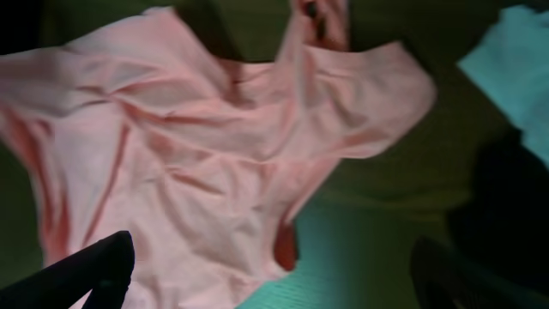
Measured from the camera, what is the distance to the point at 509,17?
0.837ft

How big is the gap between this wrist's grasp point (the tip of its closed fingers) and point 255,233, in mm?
250

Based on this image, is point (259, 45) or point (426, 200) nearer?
point (426, 200)

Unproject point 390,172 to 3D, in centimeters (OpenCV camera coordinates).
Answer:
(12.9, 2.1, 30.0)

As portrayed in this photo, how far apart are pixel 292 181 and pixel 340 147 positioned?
0.225ft

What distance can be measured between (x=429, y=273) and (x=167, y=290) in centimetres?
36.7

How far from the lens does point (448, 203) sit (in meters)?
0.286

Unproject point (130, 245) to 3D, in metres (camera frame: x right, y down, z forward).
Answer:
(-0.048, 0.031, 0.094)

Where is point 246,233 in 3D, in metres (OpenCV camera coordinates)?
(-0.031, 0.098, 0.339)

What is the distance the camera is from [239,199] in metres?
0.342

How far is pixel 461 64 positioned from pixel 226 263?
343 millimetres

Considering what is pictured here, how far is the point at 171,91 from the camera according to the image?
368 millimetres

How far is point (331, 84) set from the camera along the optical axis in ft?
0.990

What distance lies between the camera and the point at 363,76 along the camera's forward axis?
0.973ft

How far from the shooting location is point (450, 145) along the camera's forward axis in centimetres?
28.6

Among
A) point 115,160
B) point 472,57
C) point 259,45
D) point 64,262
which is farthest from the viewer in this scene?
point 115,160

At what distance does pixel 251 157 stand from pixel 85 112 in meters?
0.264

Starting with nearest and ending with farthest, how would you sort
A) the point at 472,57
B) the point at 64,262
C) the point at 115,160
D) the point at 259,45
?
the point at 64,262, the point at 472,57, the point at 259,45, the point at 115,160

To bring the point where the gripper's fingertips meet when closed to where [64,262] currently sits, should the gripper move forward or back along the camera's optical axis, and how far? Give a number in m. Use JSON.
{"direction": "back", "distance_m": 0.025}

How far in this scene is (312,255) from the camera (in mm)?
320

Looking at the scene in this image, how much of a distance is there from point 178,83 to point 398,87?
26.7 centimetres

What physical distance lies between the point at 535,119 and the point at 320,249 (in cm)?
23.9

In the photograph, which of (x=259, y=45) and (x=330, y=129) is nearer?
(x=330, y=129)

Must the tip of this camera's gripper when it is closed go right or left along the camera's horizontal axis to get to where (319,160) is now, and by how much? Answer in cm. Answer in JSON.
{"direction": "right", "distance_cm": 5.5}

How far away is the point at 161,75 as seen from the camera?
0.372 metres

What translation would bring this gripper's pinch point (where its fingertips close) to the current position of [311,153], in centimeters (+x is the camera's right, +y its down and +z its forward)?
(4.6, -3.5, 22.4)

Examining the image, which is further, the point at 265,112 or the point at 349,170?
the point at 265,112
